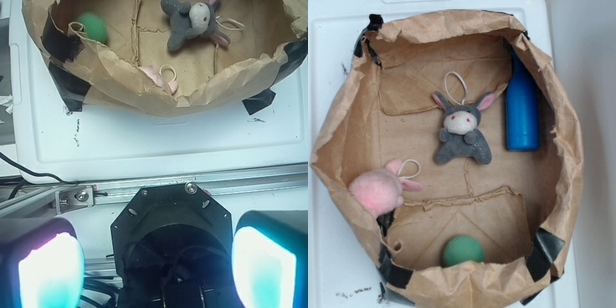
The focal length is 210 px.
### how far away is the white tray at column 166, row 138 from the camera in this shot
30.9 centimeters

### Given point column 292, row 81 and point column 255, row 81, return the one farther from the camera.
Point column 292, row 81

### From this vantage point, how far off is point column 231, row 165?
30.8 centimeters

